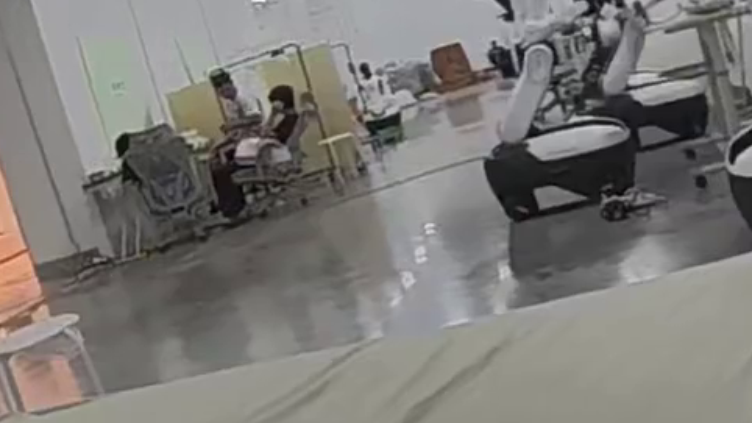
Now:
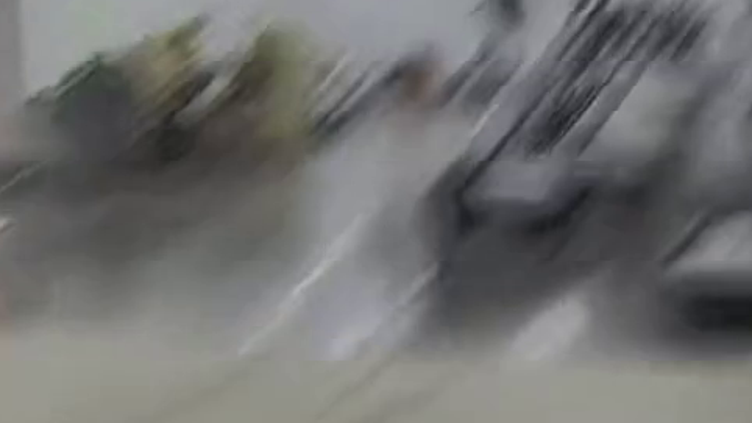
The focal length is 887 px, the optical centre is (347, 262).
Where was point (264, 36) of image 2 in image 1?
[289, 75]
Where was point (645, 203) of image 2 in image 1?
[690, 135]
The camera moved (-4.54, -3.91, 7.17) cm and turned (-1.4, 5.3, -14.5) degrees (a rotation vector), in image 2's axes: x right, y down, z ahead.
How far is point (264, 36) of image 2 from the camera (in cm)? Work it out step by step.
Match in image 1: (289, 75)
Lens distortion: small
Without the rotation = (289, 75) rotated by (1.4, -5.3, 14.5) degrees = (259, 32)
Disparity in x = 259 - 264 = -5 px, too small to triangulate
Depth ~ 777.9 cm
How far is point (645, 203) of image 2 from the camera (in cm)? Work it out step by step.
Match in image 1: (690, 135)
Lens distortion: too large to triangulate
Depth ~ 488.0 cm
